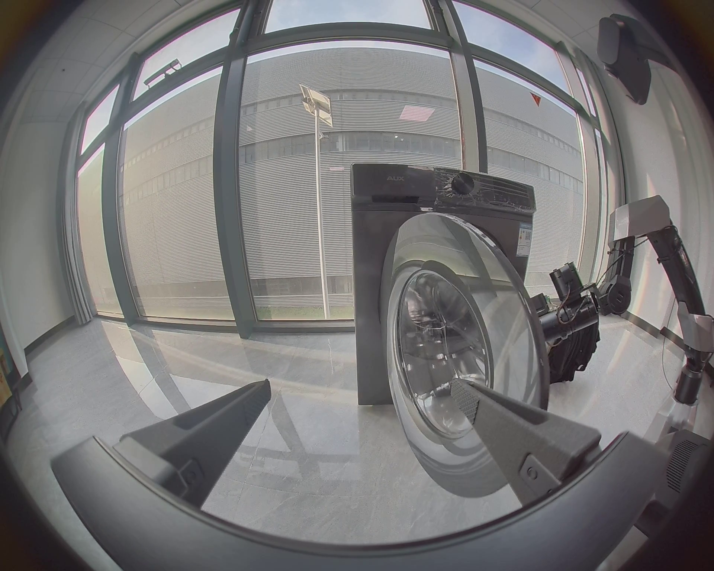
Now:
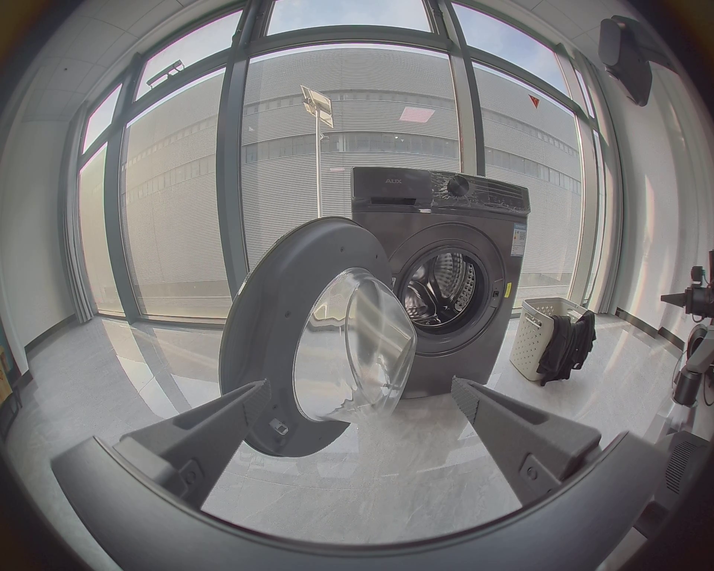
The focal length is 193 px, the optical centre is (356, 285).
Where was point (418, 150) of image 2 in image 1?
[418, 149]
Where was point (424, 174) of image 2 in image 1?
[426, 171]
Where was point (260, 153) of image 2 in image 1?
[259, 153]
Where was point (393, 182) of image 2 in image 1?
[395, 180]
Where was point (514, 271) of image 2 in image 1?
[519, 271]
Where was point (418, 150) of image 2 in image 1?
[419, 149]
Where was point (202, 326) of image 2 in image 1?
[201, 328]
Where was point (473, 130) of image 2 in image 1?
[474, 128]
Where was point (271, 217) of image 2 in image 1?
[270, 217]
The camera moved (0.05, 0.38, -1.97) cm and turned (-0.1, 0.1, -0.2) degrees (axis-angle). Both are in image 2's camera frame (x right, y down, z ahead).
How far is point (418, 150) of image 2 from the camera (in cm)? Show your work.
Same point in image 1: (419, 149)
Lens distortion: too large to triangulate
Estimated depth ≈ 99.0 cm
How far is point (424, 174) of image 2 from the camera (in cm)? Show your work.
Same point in image 1: (426, 171)
Lens distortion: too large to triangulate
Estimated depth ≈ 45.6 cm
